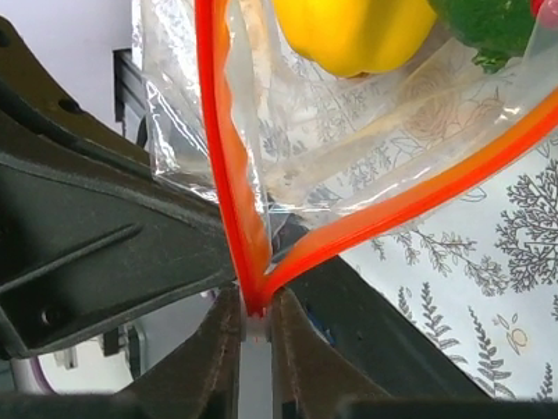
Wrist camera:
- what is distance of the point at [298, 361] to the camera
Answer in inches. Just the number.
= 3.7
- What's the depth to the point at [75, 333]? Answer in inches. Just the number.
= 6.2
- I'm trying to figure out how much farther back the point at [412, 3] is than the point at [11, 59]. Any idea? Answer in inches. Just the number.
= 2.0
